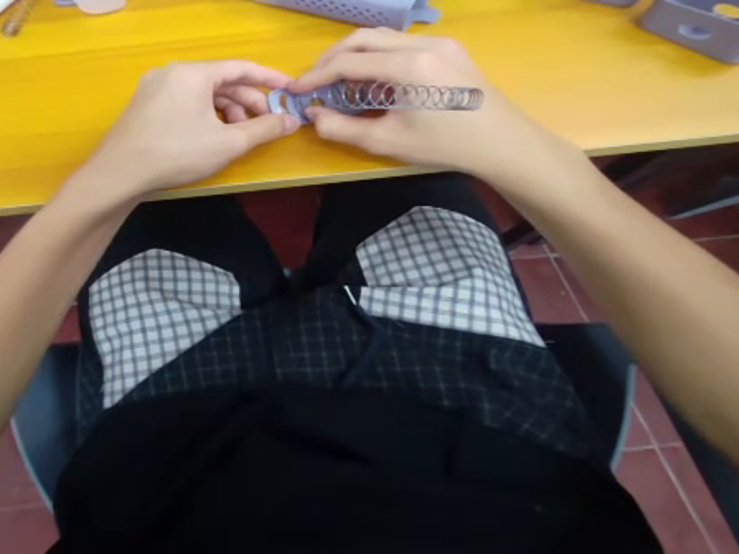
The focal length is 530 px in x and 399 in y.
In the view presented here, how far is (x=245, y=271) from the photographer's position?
0.574 meters

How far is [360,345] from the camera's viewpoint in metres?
0.427

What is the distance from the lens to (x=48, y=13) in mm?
327

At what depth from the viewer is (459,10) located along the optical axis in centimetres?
37.3

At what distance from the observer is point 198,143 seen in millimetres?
251

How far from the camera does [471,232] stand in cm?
51.6

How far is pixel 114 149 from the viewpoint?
0.238m

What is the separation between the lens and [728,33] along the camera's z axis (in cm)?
36.3

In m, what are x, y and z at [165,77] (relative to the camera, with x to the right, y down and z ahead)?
(-0.103, -0.135, 0.239)

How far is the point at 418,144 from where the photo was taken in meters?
0.281
